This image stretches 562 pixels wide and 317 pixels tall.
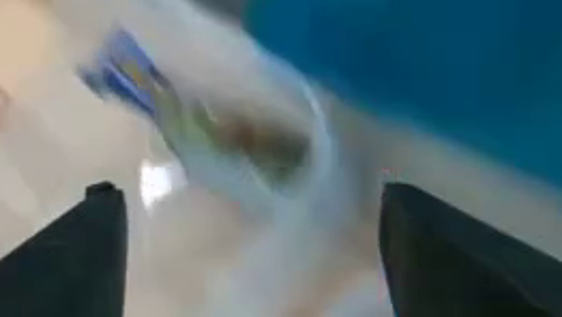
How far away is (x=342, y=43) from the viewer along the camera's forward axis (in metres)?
0.29

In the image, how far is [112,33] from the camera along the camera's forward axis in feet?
1.13

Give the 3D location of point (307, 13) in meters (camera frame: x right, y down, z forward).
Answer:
(0.010, -0.055, 0.265)

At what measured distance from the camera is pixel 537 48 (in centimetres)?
26.5

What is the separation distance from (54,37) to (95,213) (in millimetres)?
295

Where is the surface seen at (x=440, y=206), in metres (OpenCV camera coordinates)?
(0.021, 0.006, 0.099)

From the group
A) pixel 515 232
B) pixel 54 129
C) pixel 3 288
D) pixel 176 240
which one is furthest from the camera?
pixel 54 129

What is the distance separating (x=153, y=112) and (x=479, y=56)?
146 mm

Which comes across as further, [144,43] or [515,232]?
[144,43]

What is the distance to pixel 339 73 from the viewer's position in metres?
0.29

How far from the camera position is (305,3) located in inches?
10.26

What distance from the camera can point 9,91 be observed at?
36.4cm

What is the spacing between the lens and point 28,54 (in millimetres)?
364

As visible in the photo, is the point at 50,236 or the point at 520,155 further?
the point at 520,155

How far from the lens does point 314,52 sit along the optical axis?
276 millimetres

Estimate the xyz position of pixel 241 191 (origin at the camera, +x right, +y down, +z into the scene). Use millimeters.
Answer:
(-18, 14, 299)

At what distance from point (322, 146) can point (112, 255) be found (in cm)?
20.4

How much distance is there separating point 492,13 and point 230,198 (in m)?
0.13

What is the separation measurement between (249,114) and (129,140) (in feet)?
0.21

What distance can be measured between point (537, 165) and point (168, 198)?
15.1cm

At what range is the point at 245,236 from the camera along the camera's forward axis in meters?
0.29

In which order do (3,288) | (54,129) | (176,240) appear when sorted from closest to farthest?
(3,288) → (176,240) → (54,129)

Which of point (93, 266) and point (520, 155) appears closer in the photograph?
point (93, 266)
